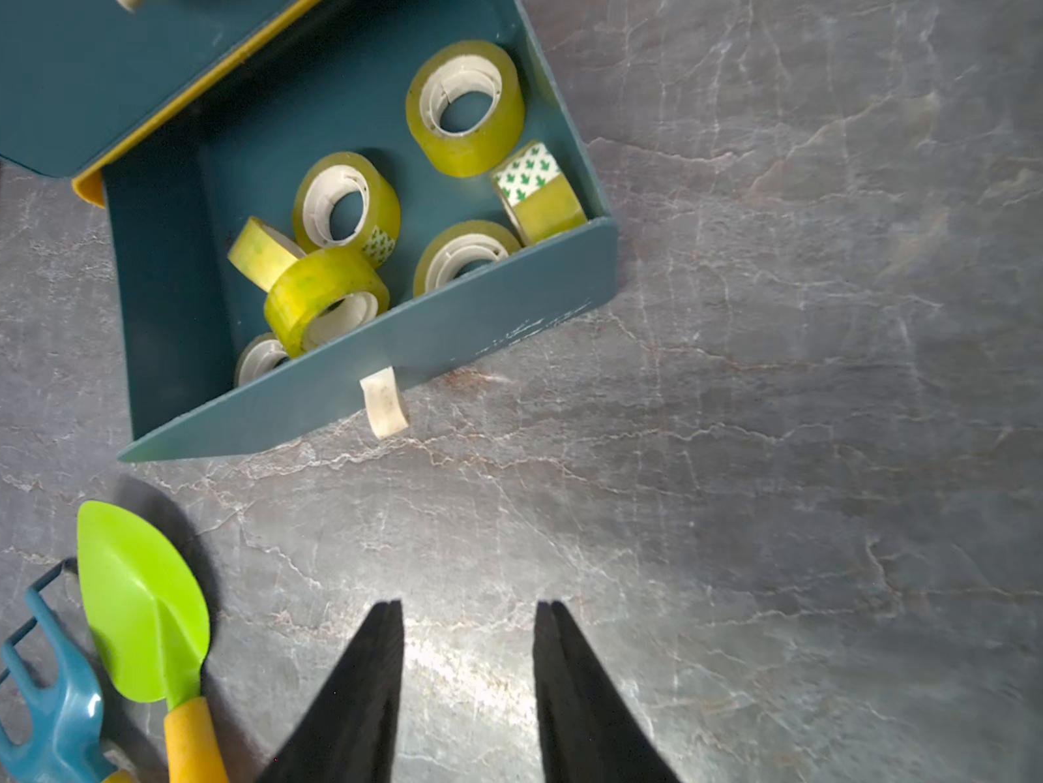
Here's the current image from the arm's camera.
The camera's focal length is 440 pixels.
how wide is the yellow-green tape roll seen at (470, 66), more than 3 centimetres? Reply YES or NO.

YES

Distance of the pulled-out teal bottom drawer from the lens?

roughly 23.4 centimetres

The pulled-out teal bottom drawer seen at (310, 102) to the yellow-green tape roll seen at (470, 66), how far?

roughly 9.8 centimetres

